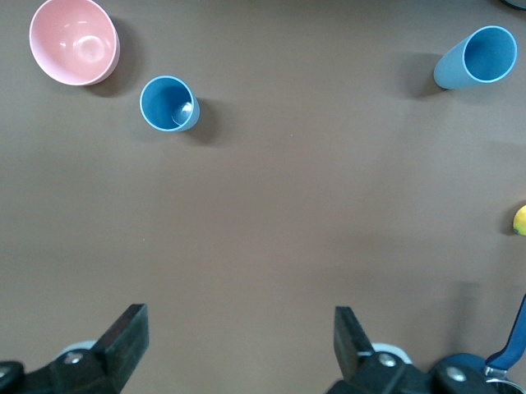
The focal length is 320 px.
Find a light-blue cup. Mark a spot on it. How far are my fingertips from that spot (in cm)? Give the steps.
Where the fingertips would meet: at (244, 313), depth ≈ 16.4 cm
Light-blue cup: at (168, 104), depth ≈ 54.4 cm
Ahead = object depth - fingertip depth = 54.4 - 16.4 = 38.0 cm
Right of the fingertips ≈ -15.4 cm
Down from the fingertips ≈ -22.0 cm
Straight-line distance = √(ahead² + right² + down²) = √(38.0² + (-15.4)² + (-22.0)²) = 46.5 cm
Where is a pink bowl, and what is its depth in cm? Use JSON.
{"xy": [74, 38], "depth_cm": 52.7}
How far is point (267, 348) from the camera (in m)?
0.628
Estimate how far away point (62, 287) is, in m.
0.609
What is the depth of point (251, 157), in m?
0.575
